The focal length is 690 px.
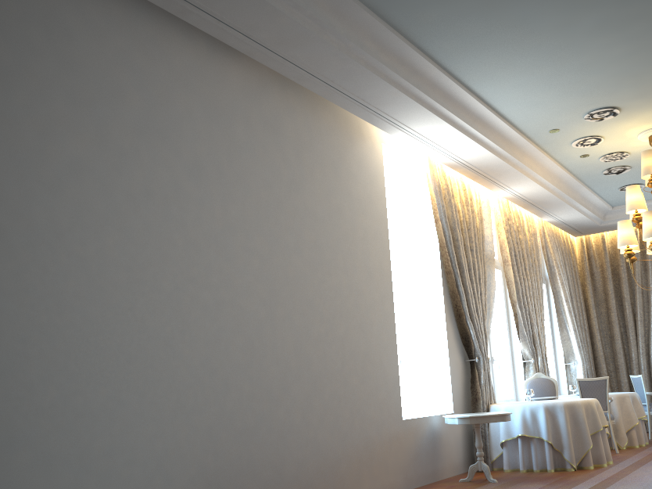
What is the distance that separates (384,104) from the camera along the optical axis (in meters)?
7.33

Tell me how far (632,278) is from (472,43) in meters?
9.18

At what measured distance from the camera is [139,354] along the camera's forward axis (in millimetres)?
4899

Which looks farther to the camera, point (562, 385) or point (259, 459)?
point (562, 385)

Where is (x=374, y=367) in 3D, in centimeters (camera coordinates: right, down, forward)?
(52, 133, 744)

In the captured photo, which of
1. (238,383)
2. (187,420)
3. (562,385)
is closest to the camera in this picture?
(187,420)

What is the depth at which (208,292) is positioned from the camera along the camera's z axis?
18.3ft

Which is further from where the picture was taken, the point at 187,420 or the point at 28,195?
the point at 187,420

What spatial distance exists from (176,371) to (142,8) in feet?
9.26

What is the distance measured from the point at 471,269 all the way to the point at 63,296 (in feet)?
20.9

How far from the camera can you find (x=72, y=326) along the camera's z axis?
4497 mm

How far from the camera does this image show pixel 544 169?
10.4 metres

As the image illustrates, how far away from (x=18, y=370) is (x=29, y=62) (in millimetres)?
1970

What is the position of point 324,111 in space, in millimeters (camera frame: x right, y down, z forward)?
(-19, -1424, 7475)

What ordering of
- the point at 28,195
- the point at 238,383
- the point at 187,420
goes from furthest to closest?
the point at 238,383 → the point at 187,420 → the point at 28,195

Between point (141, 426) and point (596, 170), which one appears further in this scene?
point (596, 170)

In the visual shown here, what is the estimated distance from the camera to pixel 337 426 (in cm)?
670

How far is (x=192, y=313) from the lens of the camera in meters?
5.38

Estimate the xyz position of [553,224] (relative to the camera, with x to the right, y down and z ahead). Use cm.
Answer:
(440, -39, 1327)

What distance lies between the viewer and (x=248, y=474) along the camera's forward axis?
5580 millimetres

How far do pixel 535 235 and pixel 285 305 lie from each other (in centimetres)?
748

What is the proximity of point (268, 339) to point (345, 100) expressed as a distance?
2668mm

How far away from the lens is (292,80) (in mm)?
7075
